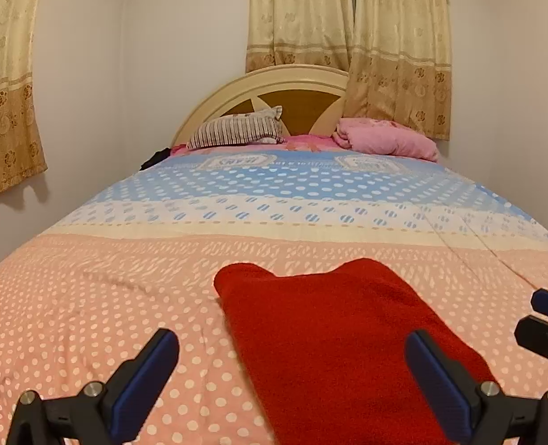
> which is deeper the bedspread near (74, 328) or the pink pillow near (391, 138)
pink pillow
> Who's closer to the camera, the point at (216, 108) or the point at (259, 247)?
point at (259, 247)
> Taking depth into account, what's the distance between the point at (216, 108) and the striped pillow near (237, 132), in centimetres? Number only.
40.8
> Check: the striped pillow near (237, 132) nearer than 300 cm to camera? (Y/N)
Y
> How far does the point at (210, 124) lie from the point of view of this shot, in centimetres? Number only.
162.1
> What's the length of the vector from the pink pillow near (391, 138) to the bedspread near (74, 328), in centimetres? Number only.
151.0
